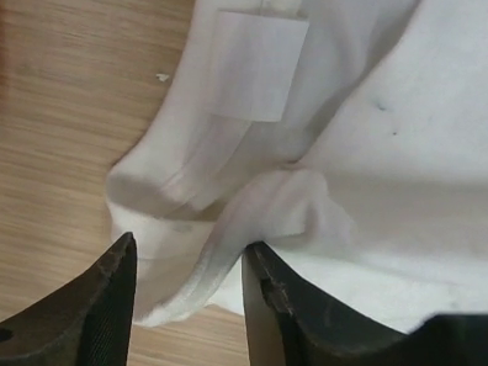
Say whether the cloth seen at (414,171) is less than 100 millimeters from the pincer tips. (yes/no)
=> yes
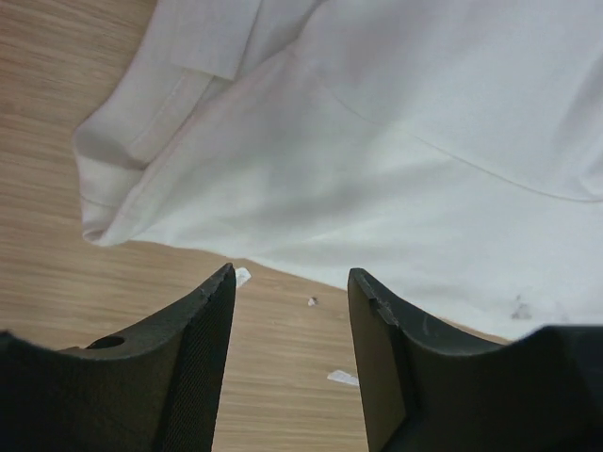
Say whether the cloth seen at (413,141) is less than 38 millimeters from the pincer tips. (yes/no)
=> no
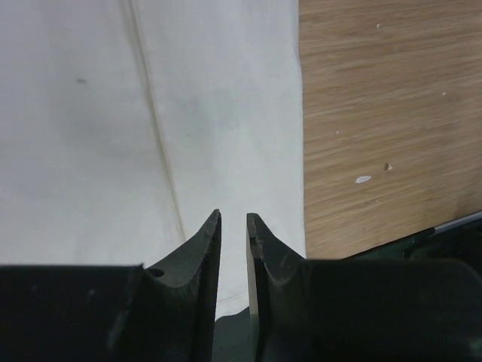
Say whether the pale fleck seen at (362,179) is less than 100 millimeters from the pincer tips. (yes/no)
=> no
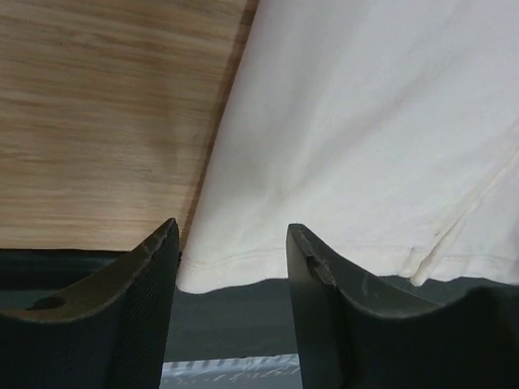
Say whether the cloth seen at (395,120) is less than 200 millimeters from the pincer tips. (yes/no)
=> yes
